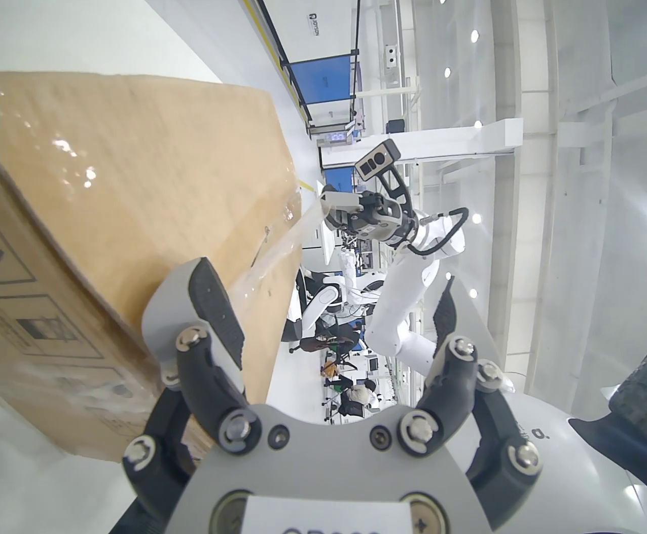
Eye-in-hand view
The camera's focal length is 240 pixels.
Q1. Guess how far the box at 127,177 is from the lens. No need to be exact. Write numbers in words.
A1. Nine centimetres

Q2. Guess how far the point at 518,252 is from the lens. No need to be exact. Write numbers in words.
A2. Five hundred forty-six centimetres

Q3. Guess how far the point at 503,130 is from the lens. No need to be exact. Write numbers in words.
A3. Five hundred fourteen centimetres

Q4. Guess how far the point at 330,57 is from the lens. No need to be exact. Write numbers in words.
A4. Three hundred thirty-five centimetres

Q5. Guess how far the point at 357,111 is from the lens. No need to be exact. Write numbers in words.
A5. Five hundred sixty-four centimetres

